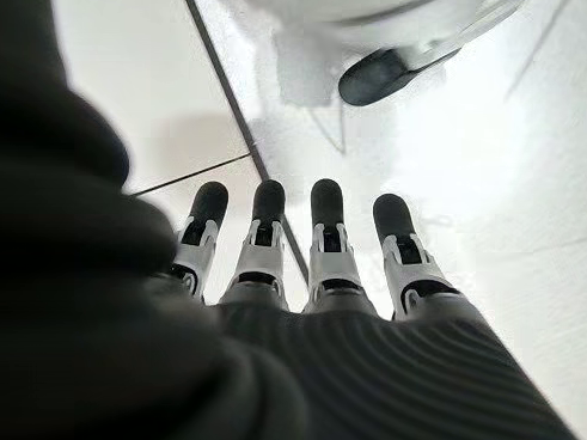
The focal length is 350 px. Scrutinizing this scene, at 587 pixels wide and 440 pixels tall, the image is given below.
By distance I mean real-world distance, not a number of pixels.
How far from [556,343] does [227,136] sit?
61.8 centimetres

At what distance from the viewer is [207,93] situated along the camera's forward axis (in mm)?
505

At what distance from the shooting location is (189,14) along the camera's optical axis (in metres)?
0.541

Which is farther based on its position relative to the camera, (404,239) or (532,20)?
(532,20)

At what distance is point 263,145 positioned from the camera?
650 mm

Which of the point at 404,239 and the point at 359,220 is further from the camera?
the point at 359,220

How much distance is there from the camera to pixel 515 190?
557 mm

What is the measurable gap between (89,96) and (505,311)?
66.8cm

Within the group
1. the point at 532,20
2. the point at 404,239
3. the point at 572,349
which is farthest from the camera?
the point at 572,349

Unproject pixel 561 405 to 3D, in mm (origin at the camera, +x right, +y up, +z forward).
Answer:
(444, -308, 629)

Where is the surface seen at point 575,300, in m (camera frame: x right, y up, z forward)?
(0.434, -0.123, 0.578)

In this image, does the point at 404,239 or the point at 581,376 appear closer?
the point at 404,239

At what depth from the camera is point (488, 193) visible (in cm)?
57.0

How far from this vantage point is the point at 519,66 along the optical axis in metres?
0.507

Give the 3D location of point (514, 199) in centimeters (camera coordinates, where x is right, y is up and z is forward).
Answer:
(33.7, 3.4, 56.1)

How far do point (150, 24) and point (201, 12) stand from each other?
0.720 ft

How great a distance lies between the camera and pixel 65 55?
290mm

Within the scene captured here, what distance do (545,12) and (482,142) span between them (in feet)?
0.611

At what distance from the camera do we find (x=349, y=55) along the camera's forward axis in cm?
56.8

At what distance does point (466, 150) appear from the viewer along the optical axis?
0.559 metres

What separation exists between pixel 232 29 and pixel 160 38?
8.11 inches

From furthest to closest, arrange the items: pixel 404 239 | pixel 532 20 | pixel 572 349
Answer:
1. pixel 572 349
2. pixel 532 20
3. pixel 404 239

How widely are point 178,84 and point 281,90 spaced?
220mm
